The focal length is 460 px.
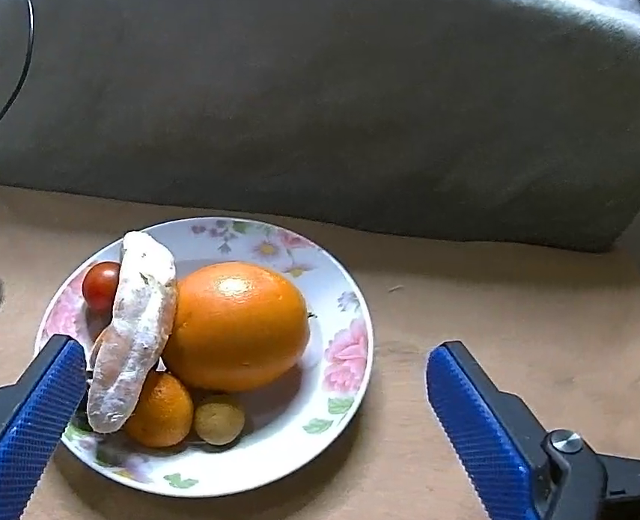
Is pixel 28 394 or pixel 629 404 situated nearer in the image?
pixel 28 394

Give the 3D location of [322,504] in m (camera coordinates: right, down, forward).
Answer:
(0.005, 0.113, 0.192)

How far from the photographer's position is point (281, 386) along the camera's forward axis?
232mm

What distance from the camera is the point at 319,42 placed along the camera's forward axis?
9.72 inches

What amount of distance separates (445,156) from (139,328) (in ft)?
0.70

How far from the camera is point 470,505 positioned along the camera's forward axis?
0.19m

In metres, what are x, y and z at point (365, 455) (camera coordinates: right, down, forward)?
(0.025, 0.096, 0.212)

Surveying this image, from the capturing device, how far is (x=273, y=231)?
286mm

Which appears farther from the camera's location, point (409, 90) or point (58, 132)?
point (58, 132)

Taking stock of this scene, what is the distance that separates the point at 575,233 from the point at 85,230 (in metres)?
0.37

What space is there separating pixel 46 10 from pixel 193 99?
0.408ft

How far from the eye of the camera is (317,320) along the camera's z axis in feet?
0.83

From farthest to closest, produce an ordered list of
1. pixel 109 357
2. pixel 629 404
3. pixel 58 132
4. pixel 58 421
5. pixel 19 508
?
pixel 58 132, pixel 629 404, pixel 109 357, pixel 58 421, pixel 19 508

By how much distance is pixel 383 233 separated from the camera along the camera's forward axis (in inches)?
13.42

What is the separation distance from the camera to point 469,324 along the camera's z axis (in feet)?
0.91

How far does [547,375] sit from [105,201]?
34.5 centimetres

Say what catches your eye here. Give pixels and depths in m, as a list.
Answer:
- floral plate [336,381]: 0.220 m
- small brown fruit [220,420]: 0.196 m
- long pale sweet potato [138,337]: 0.176 m
- grey cushion [250,82]: 0.269 m
- red tomato [102,286]: 0.226 m

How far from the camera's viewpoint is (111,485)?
0.19 metres
